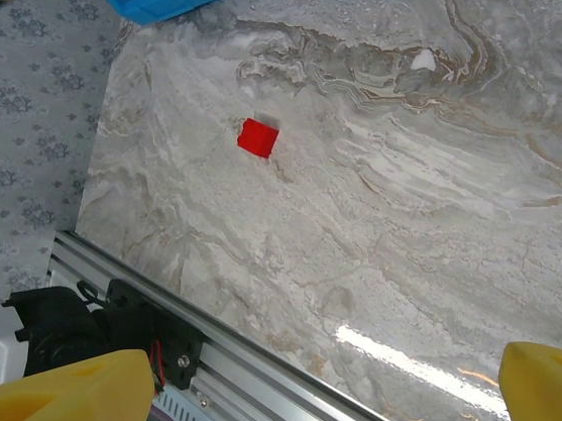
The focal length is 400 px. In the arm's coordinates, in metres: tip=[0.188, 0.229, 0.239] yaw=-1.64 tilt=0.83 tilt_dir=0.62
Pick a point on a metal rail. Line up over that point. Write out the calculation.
Metal rail: pixel (283, 412)
Going straight down, the gripper lands at: (507, 306)
Gap right in the picture ~ -0.208 m
Gap up in the picture ~ -0.105 m
Picture right, in the arm's axes = (cos(yaw), sin(yaw)) = (cos(-1.64), sin(-1.64)) = (-0.069, -0.998)
Picture up, in the arm's axes = (-sin(yaw), cos(yaw)) = (0.998, -0.069)
Move = gap right * picture right + gap up * picture up = -0.208 * (-0.069, -0.998) + (-0.105) * (0.998, -0.069) = (-0.090, 0.215) m
Goal = tip + move = (0.188, 0.229) + (-0.090, 0.215) = (0.098, 0.444) m
Distance to move = sqrt((-0.090)**2 + 0.215**2) = 0.233 m
Lined up already (within 0.02 m)? 0.233 >= 0.02, so no
